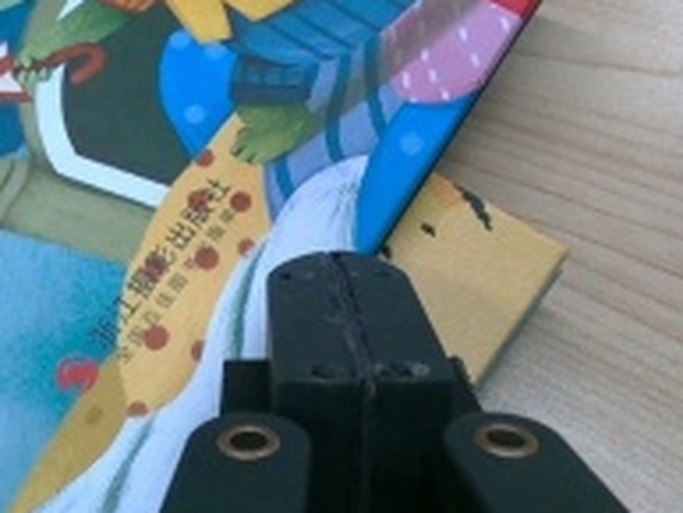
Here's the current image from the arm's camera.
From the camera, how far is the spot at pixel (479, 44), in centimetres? From where the picture was taken, the spot at pixel (479, 44) is about 12.8 cm away.
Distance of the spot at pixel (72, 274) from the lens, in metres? The camera is separated from the spot at pixel (72, 274) by 0.094 m.
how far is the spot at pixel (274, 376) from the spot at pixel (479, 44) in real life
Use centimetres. Measured point to point, the spot at pixel (479, 44) and the spot at pixel (274, 376) are 7.8 cm apart.
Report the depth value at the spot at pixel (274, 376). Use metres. The distance between the lens and the spot at pixel (274, 376) is 0.073 m.
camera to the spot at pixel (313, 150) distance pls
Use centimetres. The spot at pixel (313, 150) lies at roughly 10.6 cm from the camera.
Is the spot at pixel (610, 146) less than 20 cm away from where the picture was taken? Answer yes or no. Yes.
